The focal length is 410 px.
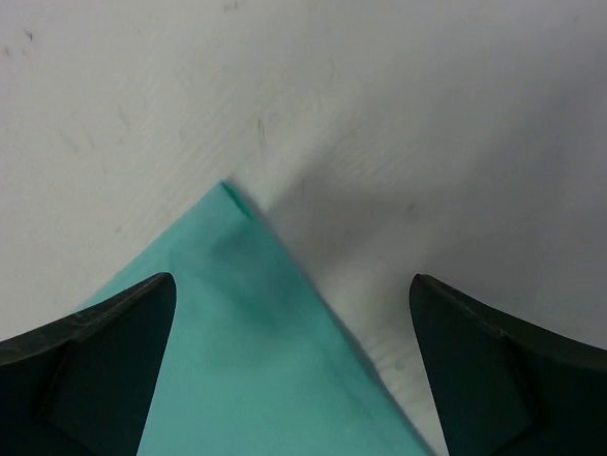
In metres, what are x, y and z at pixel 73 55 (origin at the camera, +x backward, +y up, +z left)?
(-0.175, 0.076, 0.101)

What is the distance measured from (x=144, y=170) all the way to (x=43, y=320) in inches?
4.06

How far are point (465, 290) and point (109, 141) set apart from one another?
0.520 ft

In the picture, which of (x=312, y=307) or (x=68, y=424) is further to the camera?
(x=312, y=307)

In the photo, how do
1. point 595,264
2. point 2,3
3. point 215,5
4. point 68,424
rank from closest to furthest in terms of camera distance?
point 68,424
point 595,264
point 215,5
point 2,3

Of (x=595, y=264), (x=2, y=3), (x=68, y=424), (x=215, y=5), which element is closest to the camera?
(x=68, y=424)

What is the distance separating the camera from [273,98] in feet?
0.501

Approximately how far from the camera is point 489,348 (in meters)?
0.087

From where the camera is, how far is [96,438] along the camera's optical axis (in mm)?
92

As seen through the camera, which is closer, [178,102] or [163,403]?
[178,102]

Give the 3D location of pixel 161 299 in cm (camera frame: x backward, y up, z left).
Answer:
(-13.6, -2.4, 4.8)

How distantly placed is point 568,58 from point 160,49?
146mm

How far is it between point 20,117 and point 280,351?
165 mm

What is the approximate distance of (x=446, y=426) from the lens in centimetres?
11.4

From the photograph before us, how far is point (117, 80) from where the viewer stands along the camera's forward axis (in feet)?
0.559

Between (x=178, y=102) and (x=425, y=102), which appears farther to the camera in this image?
(x=178, y=102)

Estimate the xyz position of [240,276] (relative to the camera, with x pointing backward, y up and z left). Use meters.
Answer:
(-0.169, -0.020, 0.026)

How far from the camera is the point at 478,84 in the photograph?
133 millimetres

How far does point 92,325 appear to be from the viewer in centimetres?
9.3

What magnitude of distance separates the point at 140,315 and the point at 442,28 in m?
0.131

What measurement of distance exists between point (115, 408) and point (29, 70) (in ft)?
0.541

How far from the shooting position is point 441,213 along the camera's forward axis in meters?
0.143

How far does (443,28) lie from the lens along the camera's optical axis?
0.133 meters
